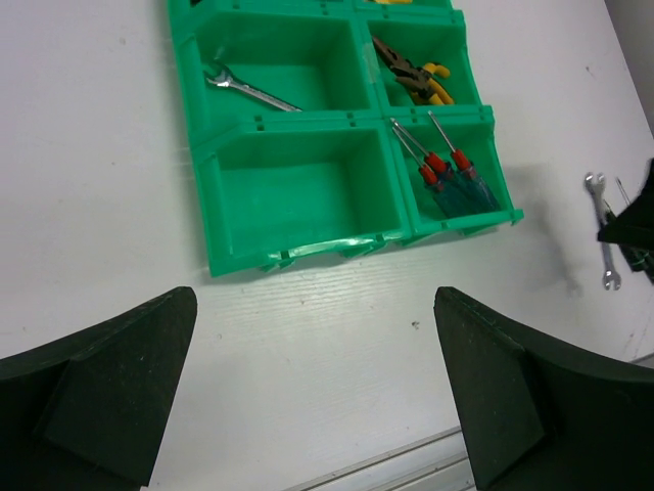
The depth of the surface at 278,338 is 38.3 cm.
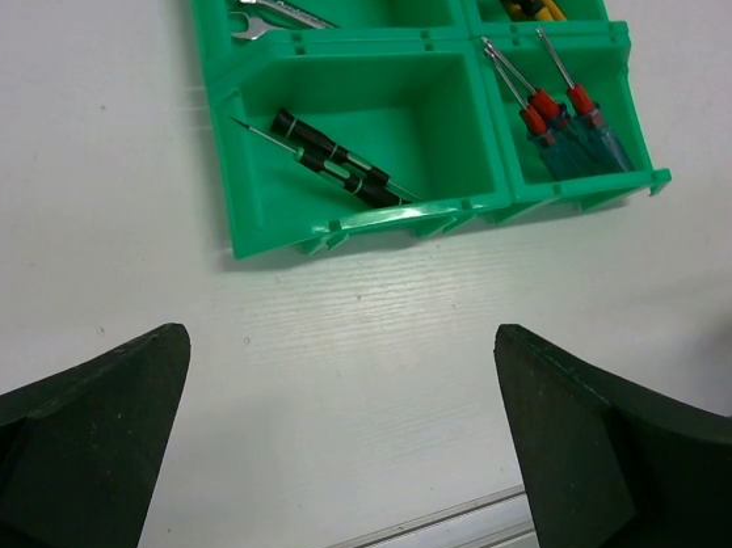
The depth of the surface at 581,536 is 9.3 cm.
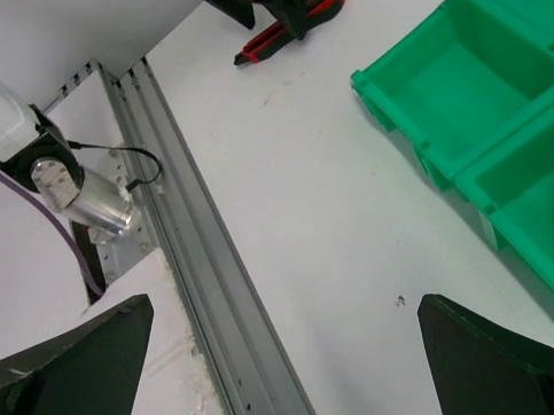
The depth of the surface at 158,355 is 47.1 cm.
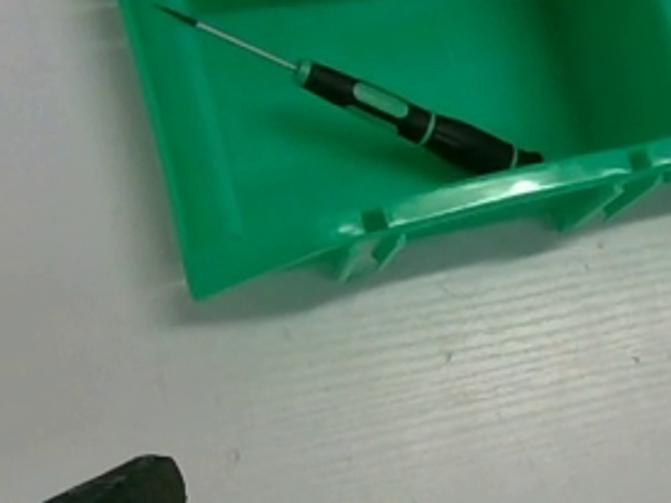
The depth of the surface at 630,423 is 35.4 cm.
